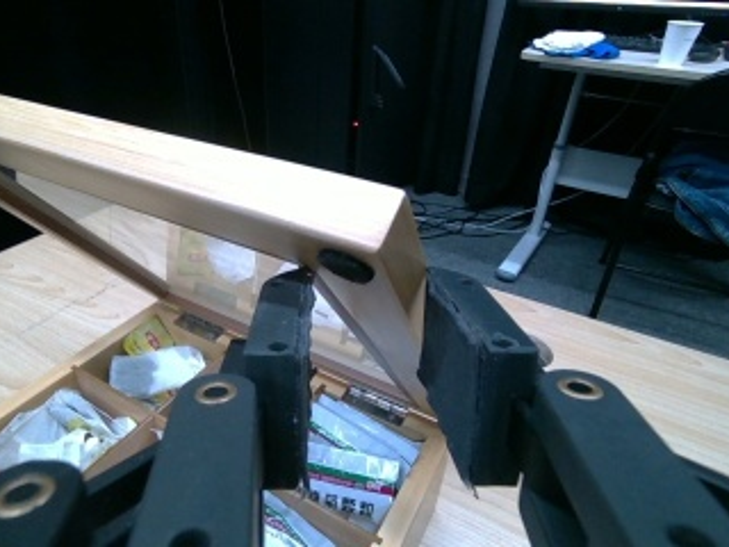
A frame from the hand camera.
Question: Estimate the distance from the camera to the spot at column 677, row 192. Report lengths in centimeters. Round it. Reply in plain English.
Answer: The spot at column 677, row 192 has a depth from the camera of 137 cm.

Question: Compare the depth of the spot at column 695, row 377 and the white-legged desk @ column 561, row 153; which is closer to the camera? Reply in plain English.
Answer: Of the spot at column 695, row 377 and the white-legged desk @ column 561, row 153, the camera is closer to the spot at column 695, row 377.

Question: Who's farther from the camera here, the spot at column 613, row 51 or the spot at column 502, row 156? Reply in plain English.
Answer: Of the spot at column 613, row 51 and the spot at column 502, row 156, the more remote from the camera is the spot at column 502, row 156.

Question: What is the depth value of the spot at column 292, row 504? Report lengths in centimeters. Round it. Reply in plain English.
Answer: The estimated depth of the spot at column 292, row 504 from the camera is 24 cm.

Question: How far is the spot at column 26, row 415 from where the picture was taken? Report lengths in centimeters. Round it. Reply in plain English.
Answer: The range from the camera to the spot at column 26, row 415 is 27 cm.

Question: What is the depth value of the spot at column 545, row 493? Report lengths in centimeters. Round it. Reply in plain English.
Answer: Looking through the camera, the spot at column 545, row 493 is about 7 cm away.

